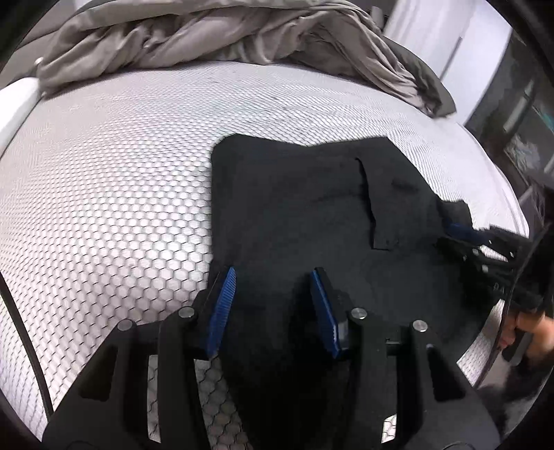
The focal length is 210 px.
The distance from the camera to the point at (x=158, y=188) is 138 mm.
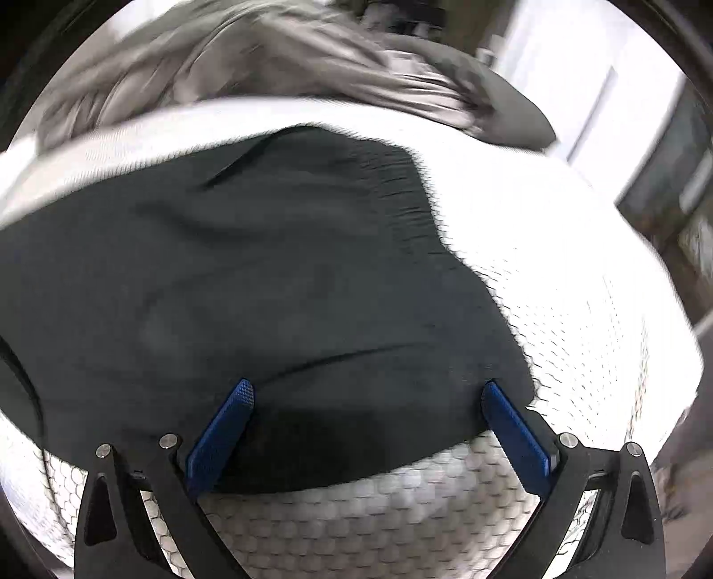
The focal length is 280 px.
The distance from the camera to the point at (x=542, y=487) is 49 mm.
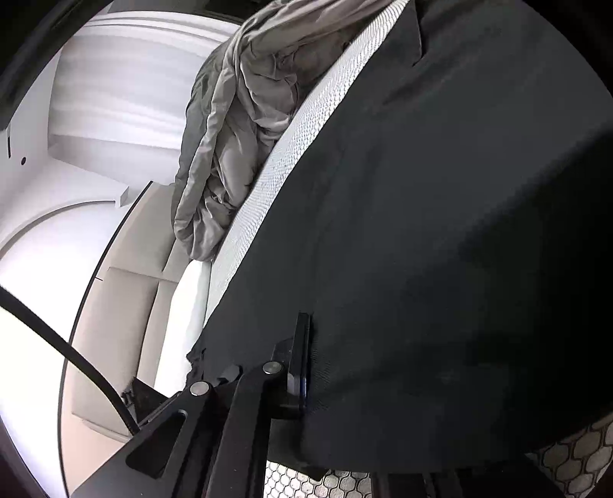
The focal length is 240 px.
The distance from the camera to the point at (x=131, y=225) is 1305 mm.
